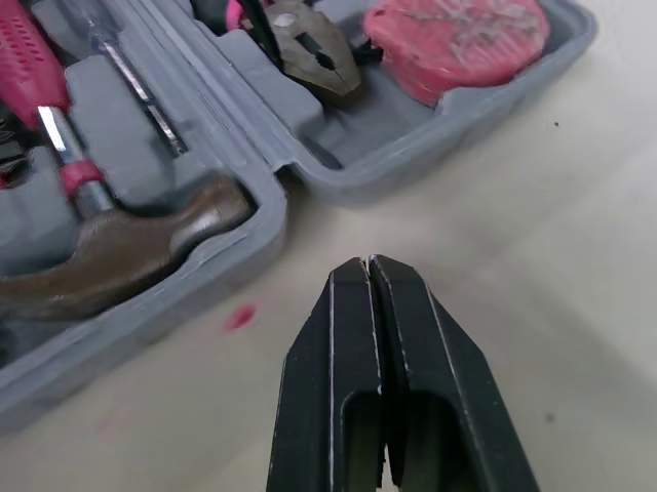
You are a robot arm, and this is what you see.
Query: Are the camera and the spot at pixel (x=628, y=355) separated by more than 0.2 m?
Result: no
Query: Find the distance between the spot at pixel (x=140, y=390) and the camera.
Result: 0.107 m
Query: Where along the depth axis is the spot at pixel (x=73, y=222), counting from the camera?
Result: 0.117 m
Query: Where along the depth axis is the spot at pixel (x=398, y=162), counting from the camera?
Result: 0.113 m
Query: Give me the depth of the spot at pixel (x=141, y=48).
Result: 0.146 m
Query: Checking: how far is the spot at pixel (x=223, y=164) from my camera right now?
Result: 0.123 m
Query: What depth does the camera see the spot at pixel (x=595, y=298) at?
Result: 0.115 m
